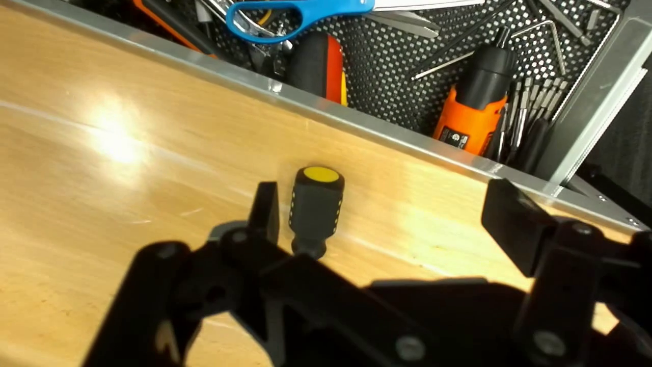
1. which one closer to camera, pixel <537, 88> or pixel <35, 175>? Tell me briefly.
Pixel <35, 175>, it seems.
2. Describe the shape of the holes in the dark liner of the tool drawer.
The holes are small and roughly round.
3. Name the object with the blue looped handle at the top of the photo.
A pair of scissors
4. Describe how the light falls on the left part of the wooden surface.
A bright, glaring reflection
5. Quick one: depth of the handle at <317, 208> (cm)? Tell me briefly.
About 23.5 cm from the camera.
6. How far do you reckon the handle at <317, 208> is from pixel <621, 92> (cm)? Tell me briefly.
About 25.0 cm.
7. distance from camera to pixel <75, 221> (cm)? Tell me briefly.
Depth: 29.1 cm.
